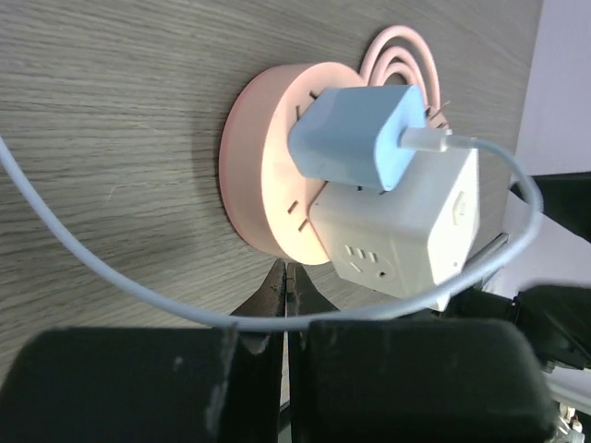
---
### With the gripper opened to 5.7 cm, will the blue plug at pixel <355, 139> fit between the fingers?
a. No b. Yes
b.

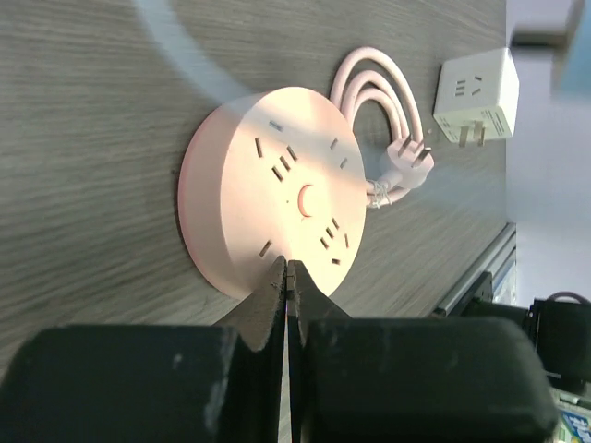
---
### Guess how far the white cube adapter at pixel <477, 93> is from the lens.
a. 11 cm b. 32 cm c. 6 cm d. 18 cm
b.

